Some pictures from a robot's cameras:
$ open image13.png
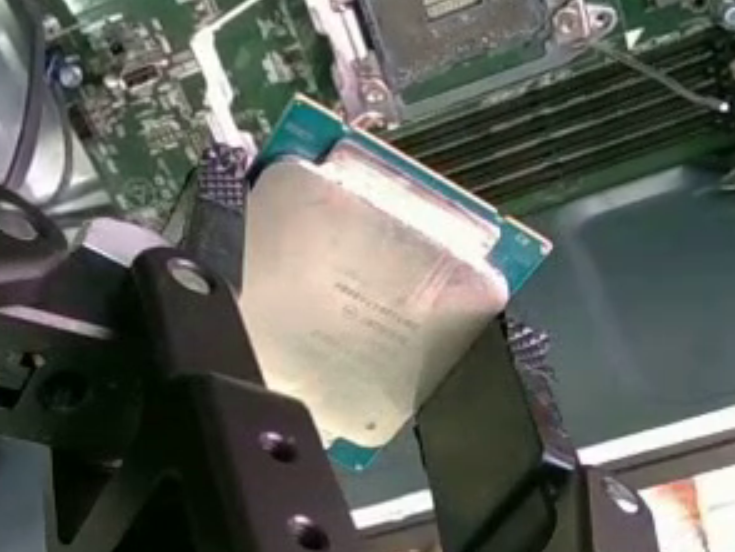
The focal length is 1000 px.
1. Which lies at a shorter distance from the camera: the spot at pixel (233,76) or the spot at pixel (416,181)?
the spot at pixel (416,181)
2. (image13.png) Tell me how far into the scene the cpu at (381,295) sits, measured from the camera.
14.5 cm
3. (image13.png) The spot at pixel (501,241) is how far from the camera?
15.3 cm
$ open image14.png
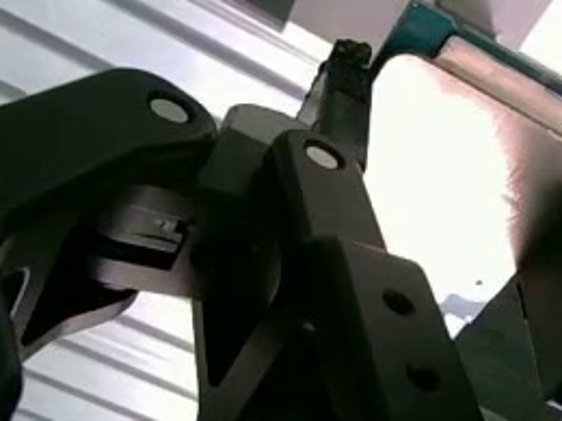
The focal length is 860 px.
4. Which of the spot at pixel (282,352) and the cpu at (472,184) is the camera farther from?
the cpu at (472,184)
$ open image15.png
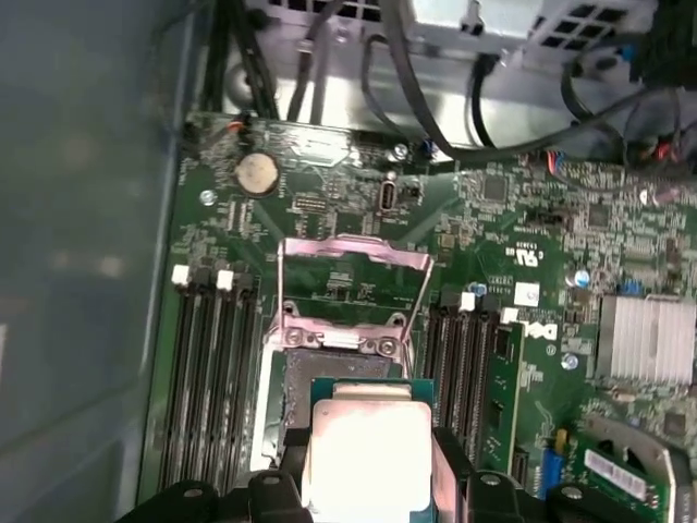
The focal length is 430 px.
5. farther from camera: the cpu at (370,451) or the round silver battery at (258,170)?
the round silver battery
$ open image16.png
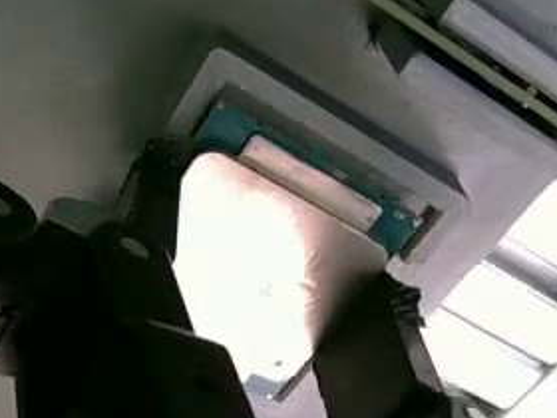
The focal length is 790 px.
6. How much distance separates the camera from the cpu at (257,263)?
14.7 cm
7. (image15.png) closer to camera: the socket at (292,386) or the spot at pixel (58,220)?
the spot at pixel (58,220)
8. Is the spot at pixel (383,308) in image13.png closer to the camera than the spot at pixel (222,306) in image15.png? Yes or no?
yes
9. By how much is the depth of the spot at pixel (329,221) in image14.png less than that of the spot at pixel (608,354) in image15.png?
12.1 cm
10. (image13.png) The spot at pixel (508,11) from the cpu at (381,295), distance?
23.2 cm
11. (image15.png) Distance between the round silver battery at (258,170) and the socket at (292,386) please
10.8 cm
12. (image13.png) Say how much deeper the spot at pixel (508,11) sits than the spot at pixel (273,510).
27.5 cm
